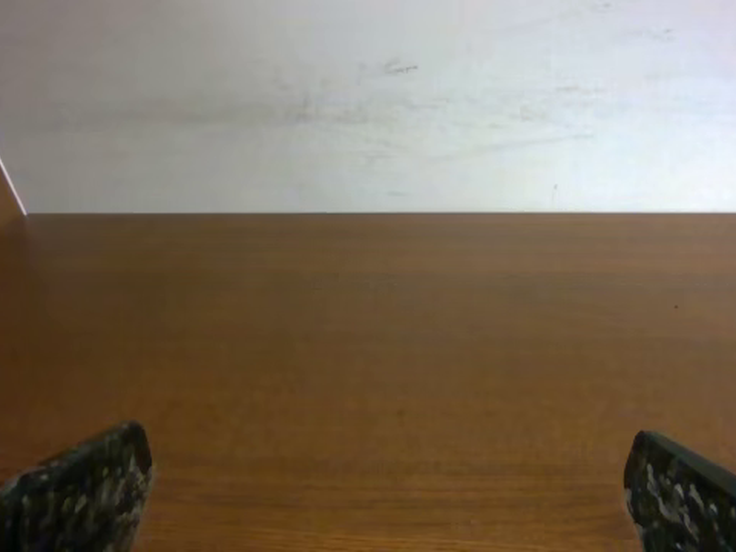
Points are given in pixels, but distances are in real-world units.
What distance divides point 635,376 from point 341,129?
0.416m

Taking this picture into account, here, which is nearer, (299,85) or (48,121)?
(299,85)

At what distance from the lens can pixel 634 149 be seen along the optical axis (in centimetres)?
55.9

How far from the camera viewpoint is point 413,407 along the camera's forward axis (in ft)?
1.124

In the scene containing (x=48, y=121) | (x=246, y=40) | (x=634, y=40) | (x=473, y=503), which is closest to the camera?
(x=473, y=503)

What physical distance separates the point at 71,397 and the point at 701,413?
44.5 cm

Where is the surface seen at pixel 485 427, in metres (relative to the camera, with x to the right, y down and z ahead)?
(0.077, 0.099, 0.322)

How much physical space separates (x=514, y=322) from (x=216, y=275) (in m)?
0.303

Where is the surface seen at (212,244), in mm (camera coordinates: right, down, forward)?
(-180, -37, 592)

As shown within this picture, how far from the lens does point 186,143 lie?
630 mm

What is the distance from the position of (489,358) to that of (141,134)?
0.510m

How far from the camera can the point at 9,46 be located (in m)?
0.602

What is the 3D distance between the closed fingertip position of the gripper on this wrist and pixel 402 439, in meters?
0.236

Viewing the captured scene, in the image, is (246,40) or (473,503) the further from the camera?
(246,40)

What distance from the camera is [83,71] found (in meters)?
0.603

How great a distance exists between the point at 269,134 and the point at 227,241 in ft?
0.457

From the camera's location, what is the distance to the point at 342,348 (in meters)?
0.405

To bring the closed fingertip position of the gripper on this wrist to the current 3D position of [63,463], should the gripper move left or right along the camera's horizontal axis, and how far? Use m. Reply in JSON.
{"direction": "left", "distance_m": 0.049}

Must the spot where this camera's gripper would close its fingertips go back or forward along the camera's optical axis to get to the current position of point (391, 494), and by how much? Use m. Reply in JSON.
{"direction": "forward", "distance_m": 0.190}

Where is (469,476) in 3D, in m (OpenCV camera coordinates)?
(0.061, 0.118, 0.291)

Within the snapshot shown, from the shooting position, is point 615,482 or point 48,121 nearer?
point 615,482

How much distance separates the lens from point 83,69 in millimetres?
602

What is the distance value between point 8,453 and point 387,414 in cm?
24.8

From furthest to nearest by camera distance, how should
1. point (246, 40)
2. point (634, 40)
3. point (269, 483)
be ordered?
point (246, 40), point (634, 40), point (269, 483)

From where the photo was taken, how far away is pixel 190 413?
13.96 inches

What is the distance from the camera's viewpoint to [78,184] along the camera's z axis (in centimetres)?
67.9

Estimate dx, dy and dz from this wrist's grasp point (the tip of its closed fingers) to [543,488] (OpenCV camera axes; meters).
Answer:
(0.096, 0.088, 0.184)
